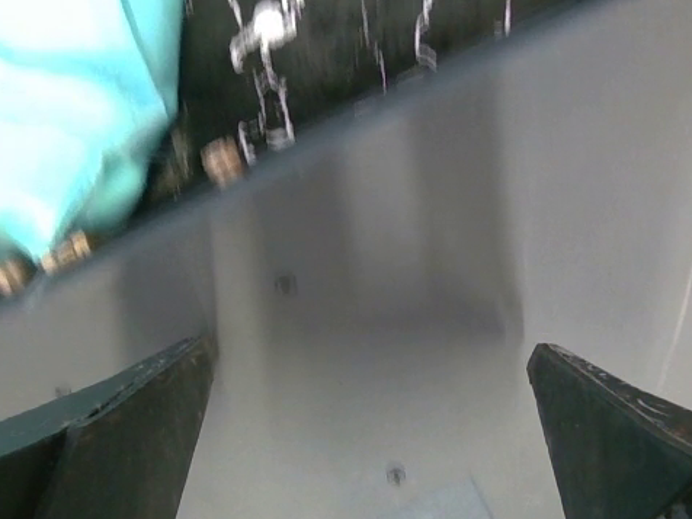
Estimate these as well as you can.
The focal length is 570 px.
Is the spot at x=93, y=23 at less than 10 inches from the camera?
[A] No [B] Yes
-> B
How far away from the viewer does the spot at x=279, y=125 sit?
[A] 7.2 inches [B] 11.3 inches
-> A
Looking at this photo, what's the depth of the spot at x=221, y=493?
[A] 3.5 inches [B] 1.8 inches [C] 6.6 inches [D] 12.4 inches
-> C
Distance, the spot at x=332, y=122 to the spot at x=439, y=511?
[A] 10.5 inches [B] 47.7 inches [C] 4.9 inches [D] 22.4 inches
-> C
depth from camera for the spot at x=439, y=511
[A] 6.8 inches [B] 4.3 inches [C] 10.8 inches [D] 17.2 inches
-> A
